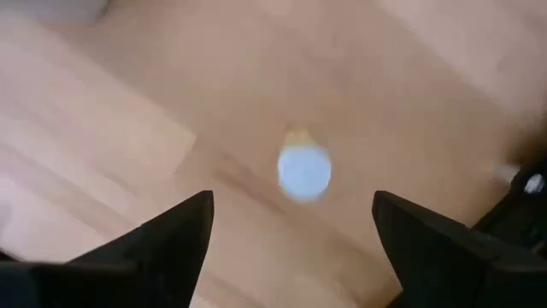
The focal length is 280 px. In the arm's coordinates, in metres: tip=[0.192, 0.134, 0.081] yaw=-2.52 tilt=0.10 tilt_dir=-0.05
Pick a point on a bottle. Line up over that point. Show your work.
Bottle: pixel (304, 174)
Spot straight below the gripper: (299, 175)
Error right in the picture: about 0.002 m
Error up in the picture: about 0.001 m
Picture right, in the arm's axes = (cos(yaw), sin(yaw)) = (cos(-2.52), sin(-2.52)) = (-0.813, -0.582)
Picture up, in the arm's axes = (-sin(yaw), cos(yaw)) = (0.582, -0.813)
Move = error right * picture right + error up * picture up = 0.002 * (-0.813, -0.582) + 0.001 * (0.582, -0.813) = (-0.001, -0.002) m
Goal = tip + move = (0.192, 0.134) + (-0.001, -0.002) = (0.191, 0.132) m
Distance to move = sqrt((-0.001)^2 + (-0.002)^2) = 0.002 m
Lined up before the move (within 0.02 m)? 0.002 < 0.02, so yes
